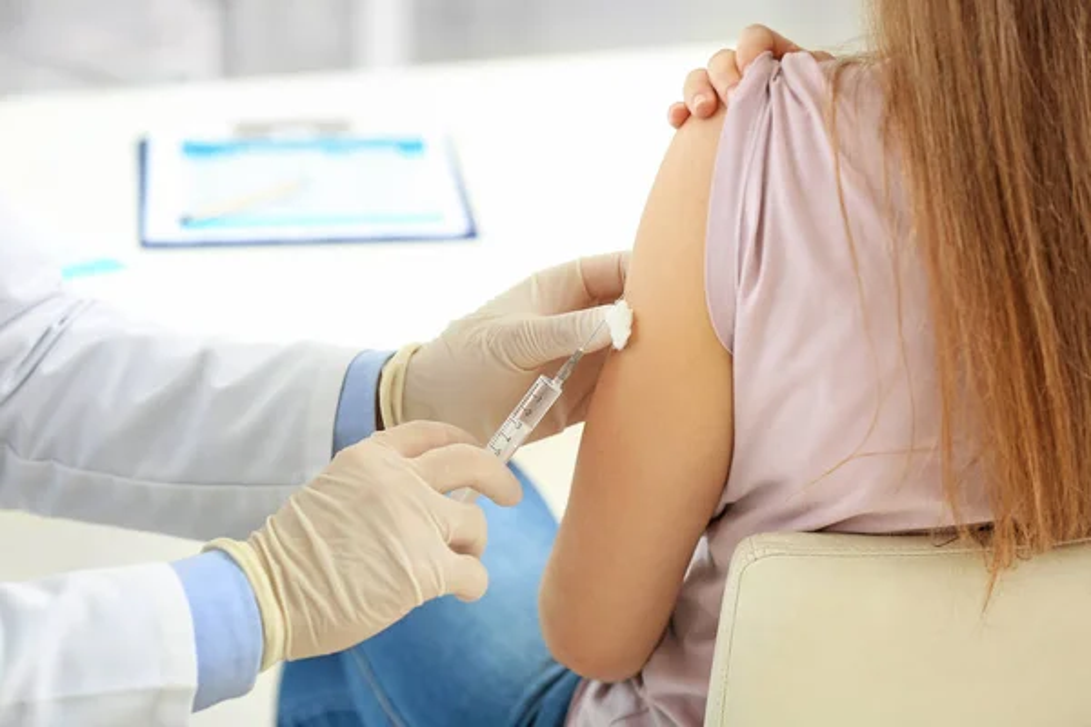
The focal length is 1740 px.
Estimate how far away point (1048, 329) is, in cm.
88.7
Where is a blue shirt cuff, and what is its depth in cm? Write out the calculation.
Pixel: (222, 627)
Opposite edges: (211, 551), (230, 698)
Apparent size = √((230 − 211)² + (698 − 551)²) = 148 px
Actual size ≈ 8.1 cm
Distance = focal length × actual size ÷ apparent size = 1740 × 8.1 ÷ 148 = 95.2 cm
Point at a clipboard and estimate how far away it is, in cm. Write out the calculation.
Pixel: (299, 189)
Opposite edges: (139, 189), (462, 189)
Apparent size = 462 − 139 = 323 px
Actual size ≈ 30.2 cm
Distance = focal length × actual size ÷ apparent size = 1740 × 30.2 ÷ 323 = 162.7 cm
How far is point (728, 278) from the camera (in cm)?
96.8
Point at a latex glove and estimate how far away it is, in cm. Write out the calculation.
Pixel: (371, 538)
Opposite edges: (262, 618), (495, 458)
Apparent size = √((495 − 262)² + (618 − 458)²) = 283 px
Actual size ≈ 16.2 cm
Distance = focal length × actual size ÷ apparent size = 1740 × 16.2 ÷ 283 = 99.6 cm
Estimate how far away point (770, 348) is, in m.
0.95
